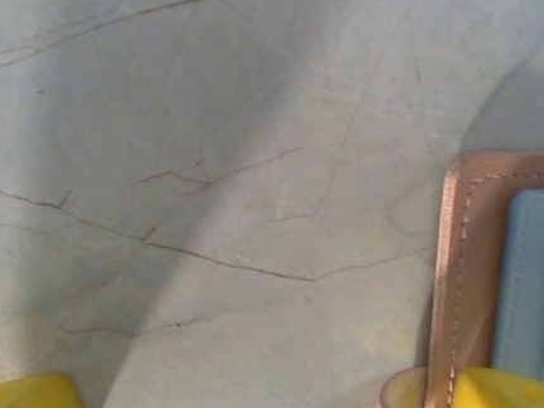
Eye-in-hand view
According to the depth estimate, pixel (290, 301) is 8.9 cm from the camera.
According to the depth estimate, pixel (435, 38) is 8.1 cm from the camera.
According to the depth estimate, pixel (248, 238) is 8.5 cm from the camera.
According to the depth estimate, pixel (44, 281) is 8.2 cm from the camera.
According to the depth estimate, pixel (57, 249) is 8.1 cm from the camera.
